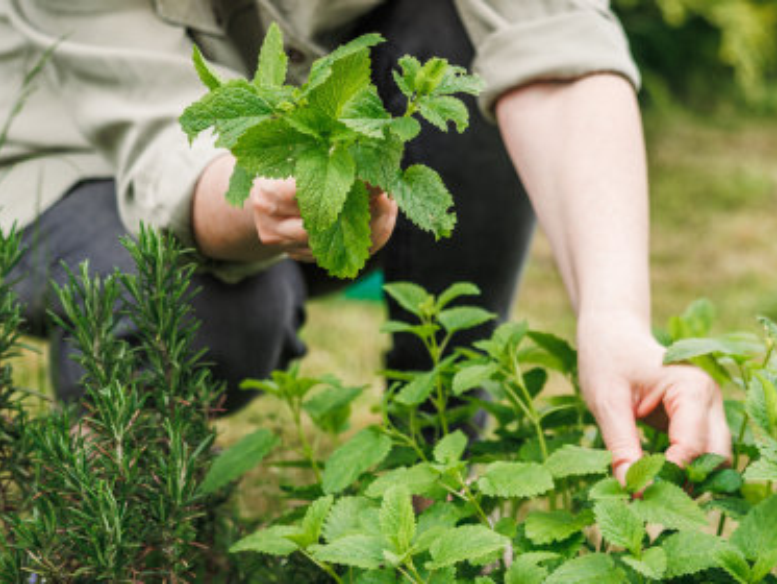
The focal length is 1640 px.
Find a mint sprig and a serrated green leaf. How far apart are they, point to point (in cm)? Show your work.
Mint sprig: at (334, 140), depth: about 102.9 cm
Serrated green leaf: at (346, 236), depth: about 104.9 cm
Difference across the image: about 6.0 cm
Depth difference = 104.9 - 102.9 = 2.0 cm
Total distance = sqrt(difference across the image^2 + depth difference^2) = sqrt(6.0^2 + 2.0^2) = 6.3 cm
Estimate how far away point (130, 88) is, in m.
1.517
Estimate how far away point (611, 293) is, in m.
1.370
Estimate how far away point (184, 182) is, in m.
1.379
